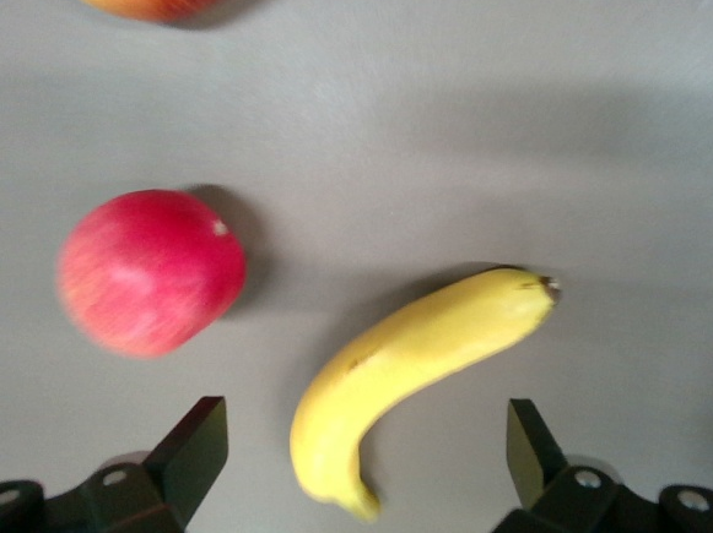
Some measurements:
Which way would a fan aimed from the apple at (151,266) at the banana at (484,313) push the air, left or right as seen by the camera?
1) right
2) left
1

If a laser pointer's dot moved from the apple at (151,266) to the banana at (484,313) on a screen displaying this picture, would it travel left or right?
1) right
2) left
1

